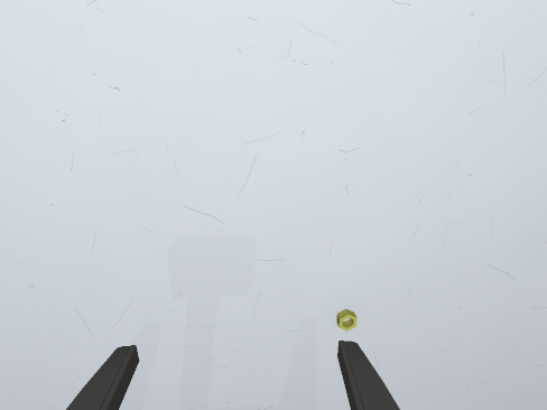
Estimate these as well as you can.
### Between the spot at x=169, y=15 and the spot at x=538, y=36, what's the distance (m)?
Around 0.153 m.

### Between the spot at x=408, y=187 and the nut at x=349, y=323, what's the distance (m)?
Around 0.080 m.

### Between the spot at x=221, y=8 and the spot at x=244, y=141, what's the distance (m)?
Around 0.051 m.

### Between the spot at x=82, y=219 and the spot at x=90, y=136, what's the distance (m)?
Around 0.039 m.

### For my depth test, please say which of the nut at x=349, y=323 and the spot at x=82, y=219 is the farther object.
The nut at x=349, y=323, it's more distant.

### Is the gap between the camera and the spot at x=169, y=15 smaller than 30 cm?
yes

